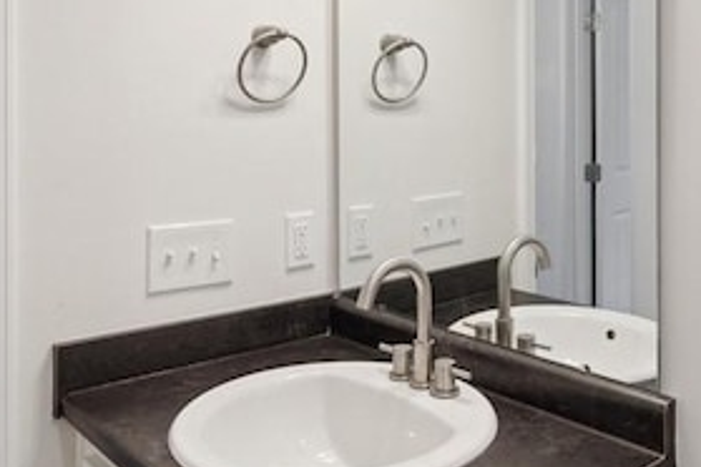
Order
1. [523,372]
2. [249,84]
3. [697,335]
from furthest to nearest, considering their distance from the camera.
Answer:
1. [249,84]
2. [523,372]
3. [697,335]

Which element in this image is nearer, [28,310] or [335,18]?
[28,310]

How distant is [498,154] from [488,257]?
0.19 m

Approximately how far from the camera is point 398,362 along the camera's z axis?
4.52 feet

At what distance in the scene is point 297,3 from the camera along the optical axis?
65.7 inches

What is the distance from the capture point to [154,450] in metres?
1.20

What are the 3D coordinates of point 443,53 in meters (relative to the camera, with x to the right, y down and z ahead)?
(0.19, -0.35, 1.56)

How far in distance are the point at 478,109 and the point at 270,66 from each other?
44 cm

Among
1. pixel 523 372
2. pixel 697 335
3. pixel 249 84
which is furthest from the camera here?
pixel 249 84

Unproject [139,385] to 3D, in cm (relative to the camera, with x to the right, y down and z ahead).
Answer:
(-37, 27, 149)

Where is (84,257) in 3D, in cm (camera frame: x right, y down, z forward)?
(-46, 4, 145)

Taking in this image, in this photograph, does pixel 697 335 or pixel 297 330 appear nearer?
pixel 697 335

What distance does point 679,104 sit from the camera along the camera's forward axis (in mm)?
1114

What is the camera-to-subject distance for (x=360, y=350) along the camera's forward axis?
1660 mm

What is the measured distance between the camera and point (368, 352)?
164cm

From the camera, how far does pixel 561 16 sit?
4.25 ft

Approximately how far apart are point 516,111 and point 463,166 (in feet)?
0.57

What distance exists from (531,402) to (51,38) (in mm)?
1001

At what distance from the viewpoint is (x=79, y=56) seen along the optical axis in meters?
1.41

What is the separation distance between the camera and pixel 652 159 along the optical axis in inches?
45.3

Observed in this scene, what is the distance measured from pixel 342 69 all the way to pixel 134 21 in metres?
0.45

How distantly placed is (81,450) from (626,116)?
1.06 meters
